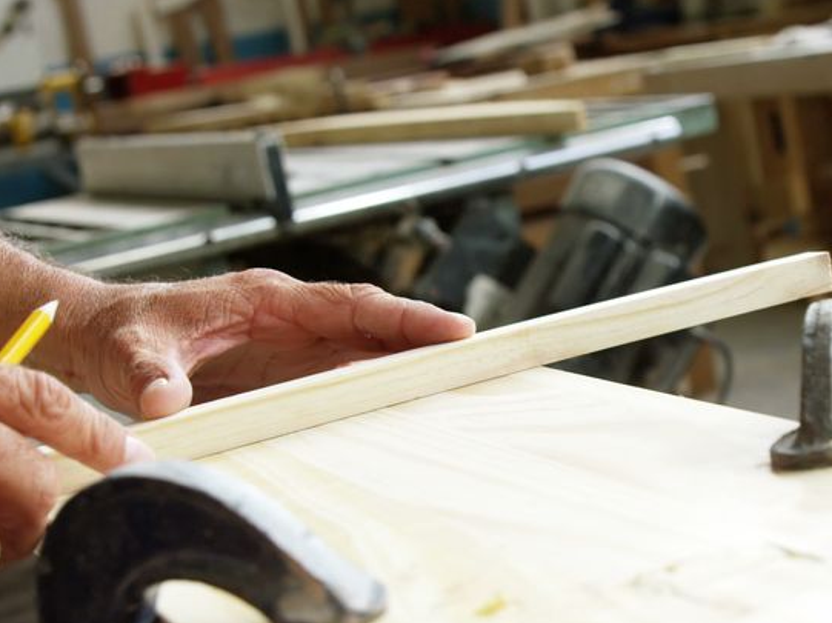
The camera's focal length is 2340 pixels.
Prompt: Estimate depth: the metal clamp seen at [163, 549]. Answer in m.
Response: I'd estimate 0.858 meters.

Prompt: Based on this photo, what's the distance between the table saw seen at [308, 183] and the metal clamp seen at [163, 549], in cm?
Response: roughly 126.8 centimeters

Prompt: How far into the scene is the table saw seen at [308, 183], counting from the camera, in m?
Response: That's 2.093 meters.

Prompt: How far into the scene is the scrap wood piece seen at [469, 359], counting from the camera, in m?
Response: That's 1.075 meters.

